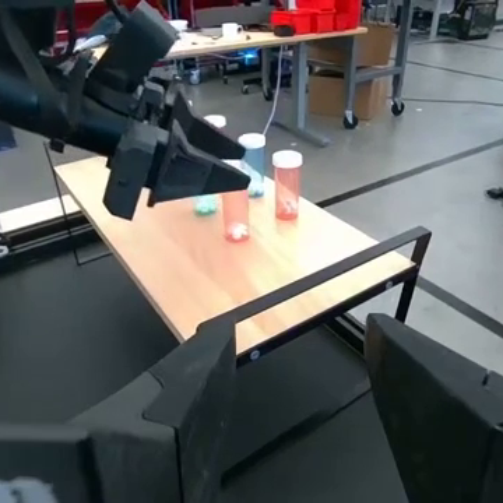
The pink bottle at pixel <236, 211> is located 30 centimeters from the end effector's fingertips.
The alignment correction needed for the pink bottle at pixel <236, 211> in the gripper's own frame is 3 centimeters left and 5 centimeters down.
